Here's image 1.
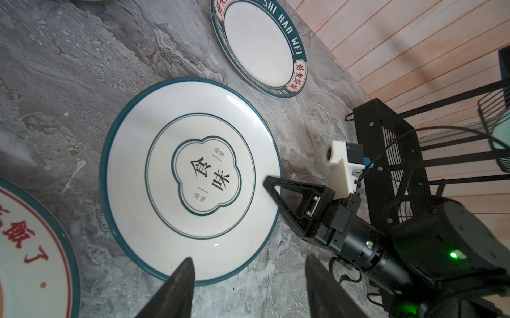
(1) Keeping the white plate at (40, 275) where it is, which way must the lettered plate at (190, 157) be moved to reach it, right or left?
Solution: left
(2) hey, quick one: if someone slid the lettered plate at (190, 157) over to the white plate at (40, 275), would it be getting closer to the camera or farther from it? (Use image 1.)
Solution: closer
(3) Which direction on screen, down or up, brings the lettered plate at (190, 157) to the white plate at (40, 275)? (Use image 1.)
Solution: down
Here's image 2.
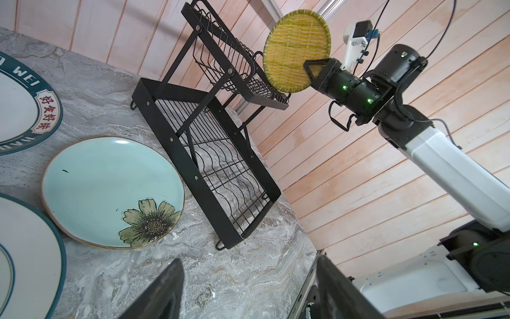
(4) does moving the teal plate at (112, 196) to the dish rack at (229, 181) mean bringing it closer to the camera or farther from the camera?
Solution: farther
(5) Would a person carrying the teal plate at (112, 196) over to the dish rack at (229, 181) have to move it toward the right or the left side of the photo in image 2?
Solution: right
